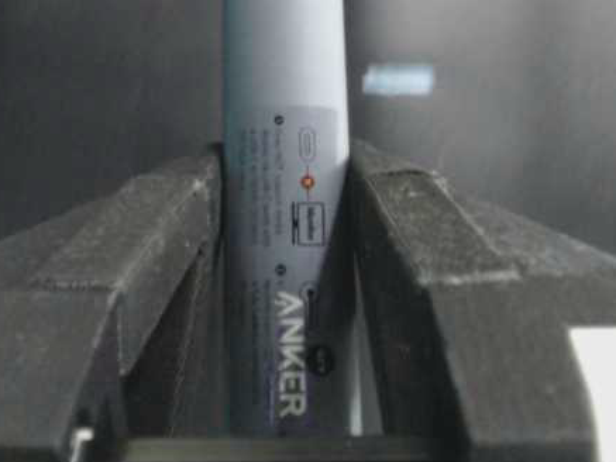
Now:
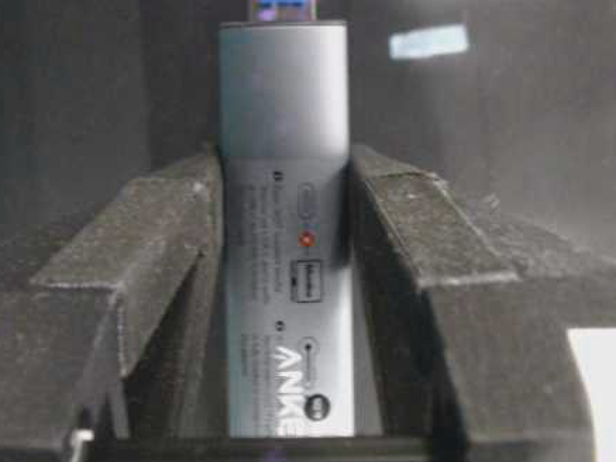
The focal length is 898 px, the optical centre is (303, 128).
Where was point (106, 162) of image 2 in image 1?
[116, 88]
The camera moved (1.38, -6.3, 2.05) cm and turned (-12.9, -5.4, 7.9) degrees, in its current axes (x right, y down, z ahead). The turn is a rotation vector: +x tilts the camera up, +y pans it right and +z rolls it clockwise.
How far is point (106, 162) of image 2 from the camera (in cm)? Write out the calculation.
Same point in image 1: (116, 88)
Lens distortion: small
Without the rotation = (116, 88) rotated by (12.9, 5.4, -7.9) degrees = (180, -96)
Disparity in y = -96 - 162 = -258 px
Pixels from centre = -96 - 128 = -224 px
Depth = (focal length * move down - pixels from centre * move ahead) / disparity = (898 * (-6.3) - (-224) * 2.05) / (-258) = (-5657.4 - (-459.2)) / (-258) = -5198.2 / (-258) = 20.1 cm
